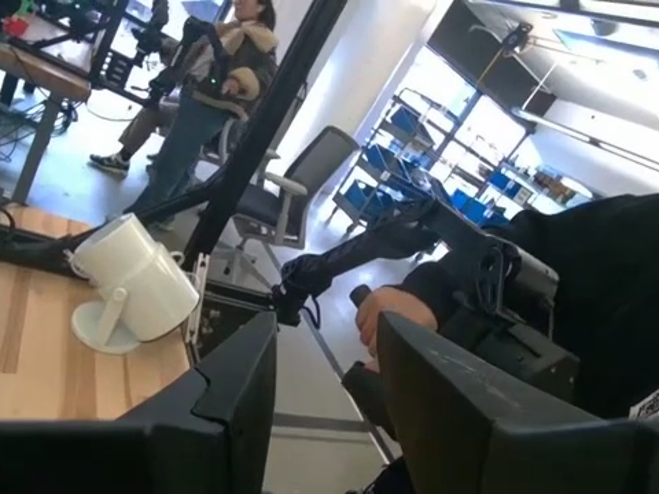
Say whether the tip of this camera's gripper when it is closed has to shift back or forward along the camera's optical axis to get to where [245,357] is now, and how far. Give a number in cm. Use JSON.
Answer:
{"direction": "back", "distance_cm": 3.3}

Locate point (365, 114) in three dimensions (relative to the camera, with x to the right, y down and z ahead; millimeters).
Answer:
(359, -1348, 4590)

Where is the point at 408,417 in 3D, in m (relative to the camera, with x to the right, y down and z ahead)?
(0.015, 0.033, 0.087)

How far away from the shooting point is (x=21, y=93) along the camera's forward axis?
2.73m

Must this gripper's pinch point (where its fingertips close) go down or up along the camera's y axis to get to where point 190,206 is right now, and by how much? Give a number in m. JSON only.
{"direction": "up", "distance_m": 0.085}

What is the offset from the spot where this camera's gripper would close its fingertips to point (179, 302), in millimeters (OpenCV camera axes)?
(-203, 54, 471)

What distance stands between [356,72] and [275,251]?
2094 millimetres

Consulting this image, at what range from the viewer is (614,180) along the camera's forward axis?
492.2 cm

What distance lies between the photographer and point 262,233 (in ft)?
8.11

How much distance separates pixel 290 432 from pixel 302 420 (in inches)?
5.05

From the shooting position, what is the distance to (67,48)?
1.76 meters

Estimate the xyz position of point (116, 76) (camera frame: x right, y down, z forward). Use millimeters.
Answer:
(-1028, -823, 2055)

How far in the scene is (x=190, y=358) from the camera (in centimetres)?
67.0

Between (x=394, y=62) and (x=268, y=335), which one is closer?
(x=268, y=335)

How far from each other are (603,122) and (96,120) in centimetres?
506.0

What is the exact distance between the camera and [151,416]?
2.23 inches

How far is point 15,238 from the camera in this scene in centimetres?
63.8

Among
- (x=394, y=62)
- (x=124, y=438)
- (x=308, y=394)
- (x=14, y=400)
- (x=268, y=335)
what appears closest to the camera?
(x=124, y=438)

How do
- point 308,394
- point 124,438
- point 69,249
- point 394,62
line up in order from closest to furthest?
point 124,438, point 69,249, point 308,394, point 394,62

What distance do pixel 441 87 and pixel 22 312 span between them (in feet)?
16.63

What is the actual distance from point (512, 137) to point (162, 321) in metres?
5.57

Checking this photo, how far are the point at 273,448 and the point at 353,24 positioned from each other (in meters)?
3.91

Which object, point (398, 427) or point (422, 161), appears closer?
point (398, 427)

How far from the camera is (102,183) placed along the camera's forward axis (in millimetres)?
2757

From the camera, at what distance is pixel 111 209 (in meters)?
2.55

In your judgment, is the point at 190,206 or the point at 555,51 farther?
the point at 555,51

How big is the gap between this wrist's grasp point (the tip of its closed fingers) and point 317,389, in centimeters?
230.4
